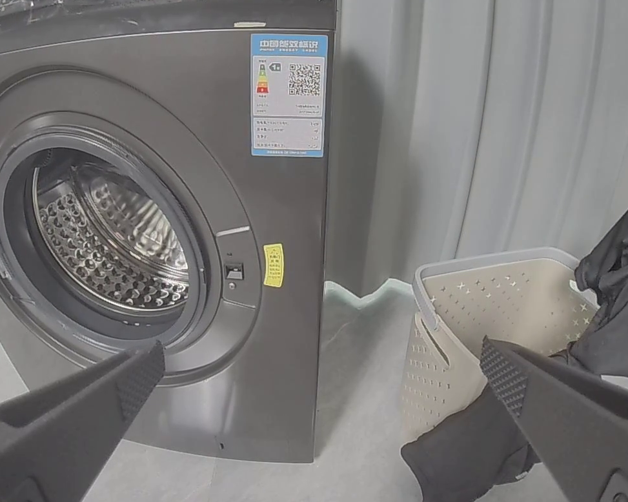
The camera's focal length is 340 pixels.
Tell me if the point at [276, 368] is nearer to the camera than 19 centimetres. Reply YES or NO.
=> NO
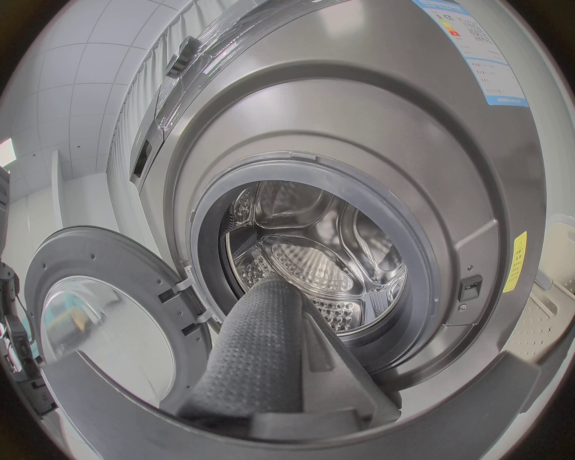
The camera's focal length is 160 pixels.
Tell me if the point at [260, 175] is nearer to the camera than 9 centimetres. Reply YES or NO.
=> NO
